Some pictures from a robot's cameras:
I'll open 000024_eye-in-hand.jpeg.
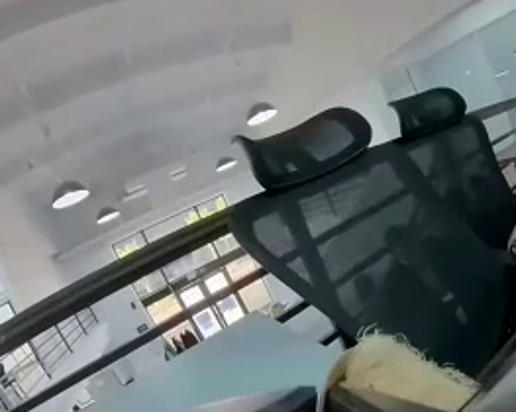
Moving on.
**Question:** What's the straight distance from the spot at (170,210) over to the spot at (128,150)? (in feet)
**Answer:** 6.4 ft

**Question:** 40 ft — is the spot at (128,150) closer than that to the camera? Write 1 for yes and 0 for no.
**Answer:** 1

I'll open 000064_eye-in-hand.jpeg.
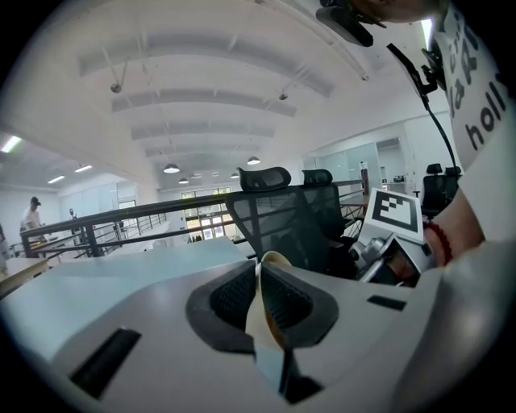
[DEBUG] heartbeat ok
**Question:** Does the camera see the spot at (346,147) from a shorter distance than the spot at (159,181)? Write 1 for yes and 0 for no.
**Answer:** 1

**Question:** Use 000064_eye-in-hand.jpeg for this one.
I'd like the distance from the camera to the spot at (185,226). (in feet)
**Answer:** 19.7 ft

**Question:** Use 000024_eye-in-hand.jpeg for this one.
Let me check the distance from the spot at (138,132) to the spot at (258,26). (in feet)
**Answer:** 8.4 ft

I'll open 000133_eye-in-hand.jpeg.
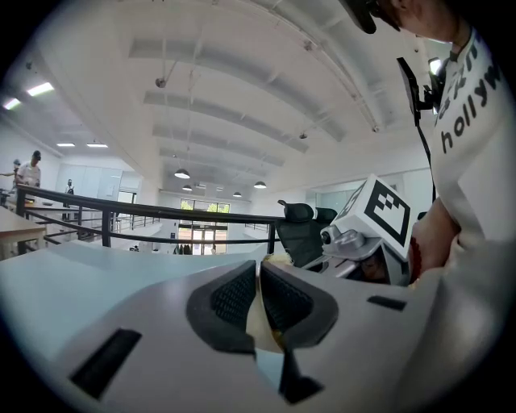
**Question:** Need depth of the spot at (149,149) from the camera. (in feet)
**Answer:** 10.5 ft

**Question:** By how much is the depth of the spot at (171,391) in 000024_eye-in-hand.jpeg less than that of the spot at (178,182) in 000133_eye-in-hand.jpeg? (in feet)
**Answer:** 16.5 ft

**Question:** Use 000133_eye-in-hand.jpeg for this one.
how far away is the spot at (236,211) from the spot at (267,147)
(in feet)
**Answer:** 13.0 ft

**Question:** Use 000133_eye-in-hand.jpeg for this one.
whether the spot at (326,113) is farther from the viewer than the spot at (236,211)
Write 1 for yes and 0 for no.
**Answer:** 0

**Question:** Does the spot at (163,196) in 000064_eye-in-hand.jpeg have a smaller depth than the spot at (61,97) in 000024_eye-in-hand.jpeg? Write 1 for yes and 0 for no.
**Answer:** 0

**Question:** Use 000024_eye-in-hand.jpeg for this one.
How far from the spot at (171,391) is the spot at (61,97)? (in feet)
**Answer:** 14.4 ft

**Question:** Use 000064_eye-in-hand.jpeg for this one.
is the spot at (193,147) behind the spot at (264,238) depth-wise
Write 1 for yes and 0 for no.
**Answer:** 1

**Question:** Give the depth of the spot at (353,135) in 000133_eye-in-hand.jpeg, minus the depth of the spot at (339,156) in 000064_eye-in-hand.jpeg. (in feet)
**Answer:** -4.1 ft

